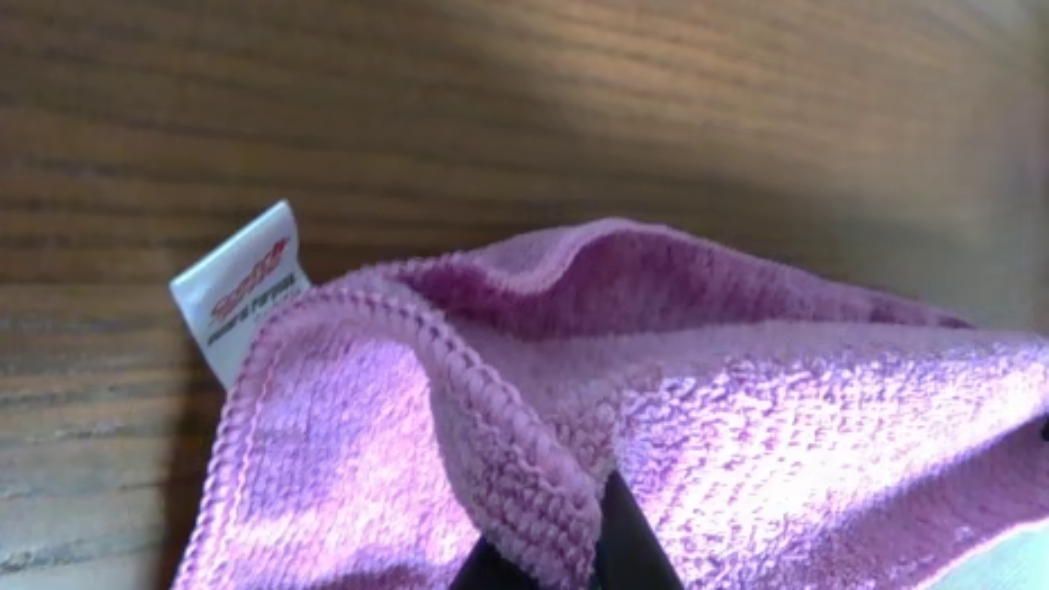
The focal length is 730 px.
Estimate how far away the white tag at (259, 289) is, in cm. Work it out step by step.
Real size ≈ 2.0 cm
Opposite edges: (196, 337), (297, 262)
Apparent size = √((297 - 196)² + (337 - 262)²) = 126 px
Depth = focal length · real size / apparent size = 730 · 2.0 / 126 = 11.6 cm
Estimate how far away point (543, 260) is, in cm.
14.8
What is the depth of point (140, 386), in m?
0.112
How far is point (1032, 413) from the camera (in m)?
0.241
